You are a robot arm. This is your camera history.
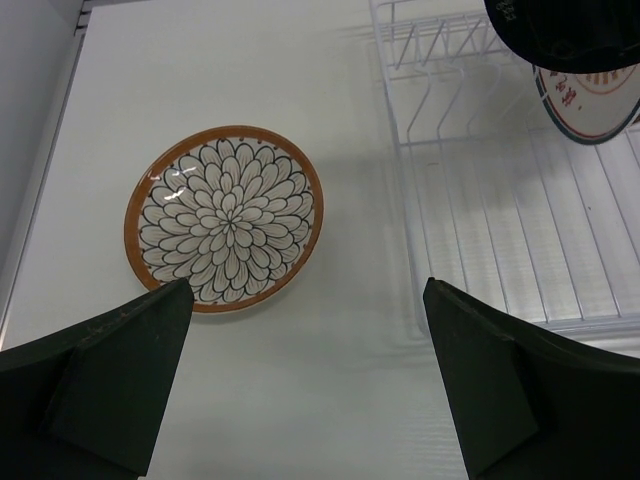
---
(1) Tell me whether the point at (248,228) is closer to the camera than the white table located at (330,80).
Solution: Yes.
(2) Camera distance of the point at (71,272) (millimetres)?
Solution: About 422 millimetres.
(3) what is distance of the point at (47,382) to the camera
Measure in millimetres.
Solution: About 73 millimetres.
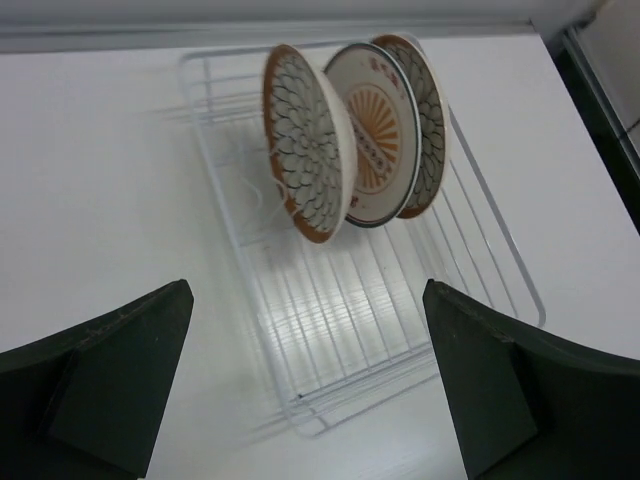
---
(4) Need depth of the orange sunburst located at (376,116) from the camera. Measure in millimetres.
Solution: About 432 millimetres.
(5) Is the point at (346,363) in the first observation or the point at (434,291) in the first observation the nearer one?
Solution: The point at (434,291) in the first observation.
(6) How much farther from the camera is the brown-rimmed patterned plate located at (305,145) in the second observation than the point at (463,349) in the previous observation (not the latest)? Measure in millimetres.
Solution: 314 millimetres.
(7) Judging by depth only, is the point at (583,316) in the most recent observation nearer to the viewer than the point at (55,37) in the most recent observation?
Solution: No.
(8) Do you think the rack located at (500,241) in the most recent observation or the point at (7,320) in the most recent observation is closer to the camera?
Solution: The point at (7,320) in the most recent observation.
